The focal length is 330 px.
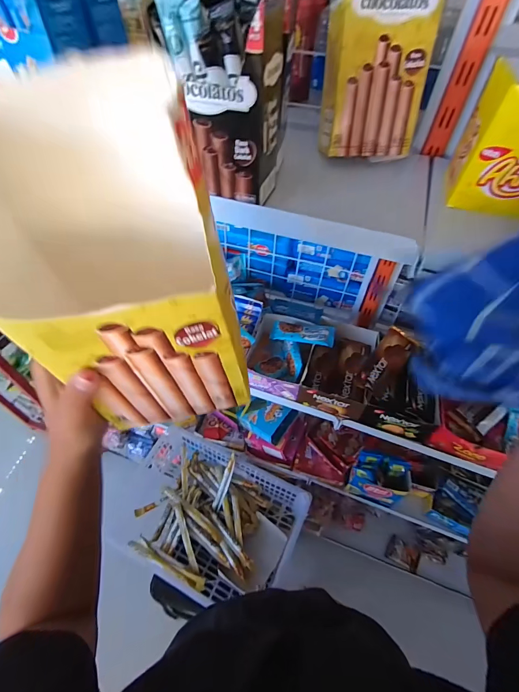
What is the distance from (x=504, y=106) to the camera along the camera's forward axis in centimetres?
32.3

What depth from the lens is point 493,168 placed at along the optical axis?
357mm

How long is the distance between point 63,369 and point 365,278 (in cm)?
67.8

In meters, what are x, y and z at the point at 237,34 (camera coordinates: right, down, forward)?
(-0.018, -0.253, 0.267)

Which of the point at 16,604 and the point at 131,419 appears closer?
the point at 131,419

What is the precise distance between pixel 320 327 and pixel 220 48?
0.491 m

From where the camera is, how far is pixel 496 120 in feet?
1.095

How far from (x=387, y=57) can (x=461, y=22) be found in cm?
12.1

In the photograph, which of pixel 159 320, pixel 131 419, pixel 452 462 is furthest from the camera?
pixel 452 462

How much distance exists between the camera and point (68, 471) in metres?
0.260

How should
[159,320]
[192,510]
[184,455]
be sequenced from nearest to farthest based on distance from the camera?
[159,320] → [192,510] → [184,455]

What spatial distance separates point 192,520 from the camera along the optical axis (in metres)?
0.856

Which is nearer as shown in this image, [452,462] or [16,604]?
[16,604]

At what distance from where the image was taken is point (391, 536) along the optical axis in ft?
3.829

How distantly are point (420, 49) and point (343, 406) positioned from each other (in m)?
0.516

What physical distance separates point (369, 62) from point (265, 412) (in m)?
0.734

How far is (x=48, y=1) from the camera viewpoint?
1.003ft

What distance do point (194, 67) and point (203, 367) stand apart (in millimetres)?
275

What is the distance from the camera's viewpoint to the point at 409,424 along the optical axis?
594 mm

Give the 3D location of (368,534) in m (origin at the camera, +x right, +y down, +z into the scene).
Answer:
(0.390, 0.678, 1.176)

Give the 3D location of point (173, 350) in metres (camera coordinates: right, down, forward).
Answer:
(-0.053, 0.003, 0.201)

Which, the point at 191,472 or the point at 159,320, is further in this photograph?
the point at 191,472

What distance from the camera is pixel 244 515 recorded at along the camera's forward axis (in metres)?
0.886
